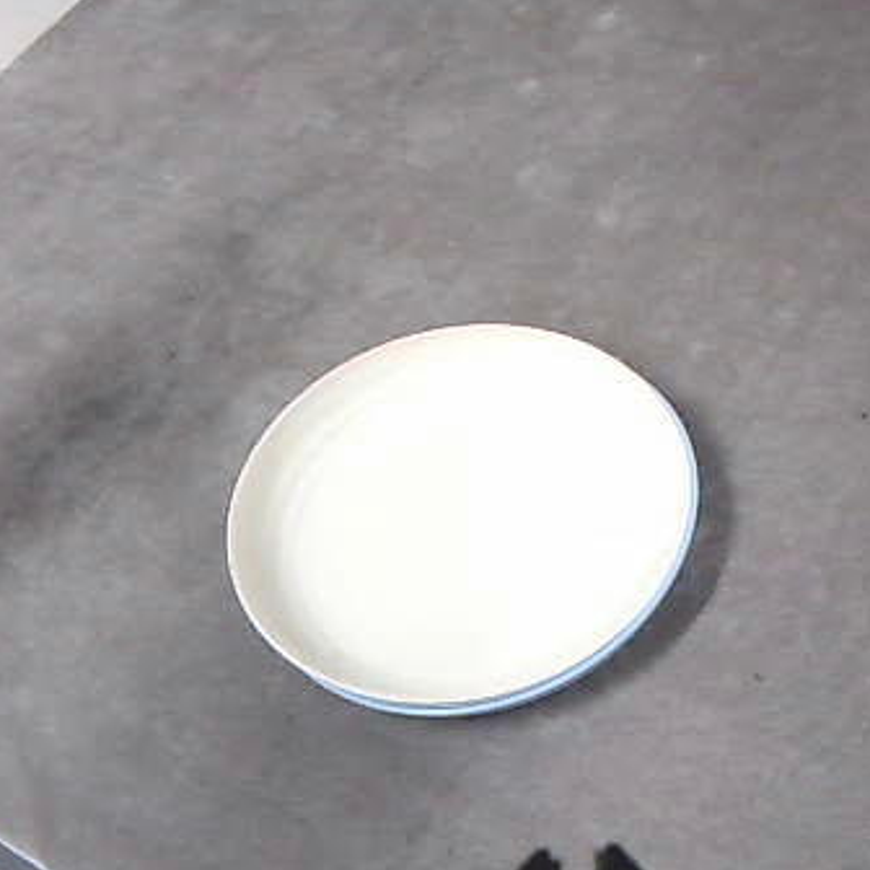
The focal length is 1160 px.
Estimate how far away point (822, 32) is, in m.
0.67
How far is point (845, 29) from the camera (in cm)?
66.6
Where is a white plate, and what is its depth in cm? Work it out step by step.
Pixel: (462, 519)
Edges: (309, 671), (617, 364)
Size in the image = √((617 − 309)² + (671 − 364)²) = 435 px
Actual size ≈ 19.4 cm
Depth = focal length × actual size ÷ size in the image = 1160 × 19.4 ÷ 435 = 51.7 cm
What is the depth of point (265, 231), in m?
0.68
